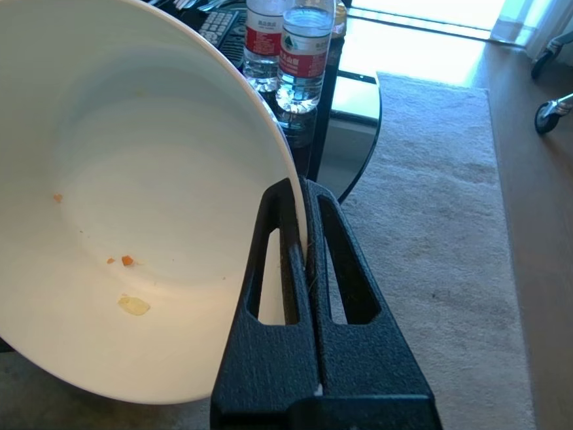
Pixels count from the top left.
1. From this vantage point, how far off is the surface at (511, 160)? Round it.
132 centimetres.
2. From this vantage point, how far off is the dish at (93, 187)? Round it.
17 centimetres.
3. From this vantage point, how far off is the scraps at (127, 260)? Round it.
18 centimetres.
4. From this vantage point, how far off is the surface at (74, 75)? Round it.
14 centimetres.
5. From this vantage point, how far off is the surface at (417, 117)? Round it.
142 centimetres.
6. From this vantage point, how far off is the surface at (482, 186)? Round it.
122 centimetres.
